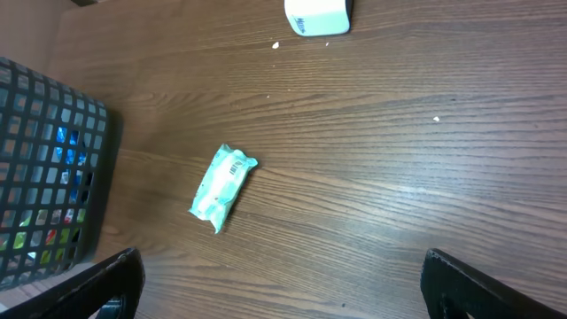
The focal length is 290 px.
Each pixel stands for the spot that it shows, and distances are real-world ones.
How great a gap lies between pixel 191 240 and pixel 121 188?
0.720 ft

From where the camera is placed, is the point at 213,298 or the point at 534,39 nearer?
the point at 534,39

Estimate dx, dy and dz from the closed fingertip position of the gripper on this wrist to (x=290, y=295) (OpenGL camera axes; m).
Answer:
(0.013, -0.158, -0.306)

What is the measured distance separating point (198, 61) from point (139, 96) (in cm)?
16.6

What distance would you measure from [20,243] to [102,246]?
0.140 meters

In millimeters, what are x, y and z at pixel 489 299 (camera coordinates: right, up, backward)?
(47, -32, -64)

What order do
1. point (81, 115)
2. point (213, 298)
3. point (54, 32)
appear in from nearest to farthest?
1. point (213, 298)
2. point (81, 115)
3. point (54, 32)

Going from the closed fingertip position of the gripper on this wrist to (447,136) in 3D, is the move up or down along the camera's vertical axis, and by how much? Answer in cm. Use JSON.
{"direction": "up", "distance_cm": 6.2}

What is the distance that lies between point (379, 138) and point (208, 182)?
268 mm

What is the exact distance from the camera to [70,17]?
0.816 meters

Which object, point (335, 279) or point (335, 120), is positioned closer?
point (335, 279)

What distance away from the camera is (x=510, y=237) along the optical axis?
1.002 ft

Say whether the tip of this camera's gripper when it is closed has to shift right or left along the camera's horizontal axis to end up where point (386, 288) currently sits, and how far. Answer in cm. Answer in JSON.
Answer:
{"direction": "right", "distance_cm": 13.0}

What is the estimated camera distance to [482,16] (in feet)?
1.157

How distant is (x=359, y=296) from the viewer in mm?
362

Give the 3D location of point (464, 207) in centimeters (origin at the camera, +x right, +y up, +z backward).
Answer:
(21.2, -5.7, -32.8)

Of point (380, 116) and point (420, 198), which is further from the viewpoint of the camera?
point (380, 116)

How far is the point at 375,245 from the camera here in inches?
14.32

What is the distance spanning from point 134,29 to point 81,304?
2.460ft

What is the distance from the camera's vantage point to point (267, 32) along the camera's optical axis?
49.5cm

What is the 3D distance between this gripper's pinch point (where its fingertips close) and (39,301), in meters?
0.062

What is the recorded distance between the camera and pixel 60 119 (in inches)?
19.50

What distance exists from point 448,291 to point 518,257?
1.013ft

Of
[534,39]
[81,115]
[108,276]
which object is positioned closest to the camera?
[108,276]

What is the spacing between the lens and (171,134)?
556 mm

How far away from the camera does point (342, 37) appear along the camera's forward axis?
1.413ft

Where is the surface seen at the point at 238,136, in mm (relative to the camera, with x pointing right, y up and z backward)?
(-71, 35, -484)
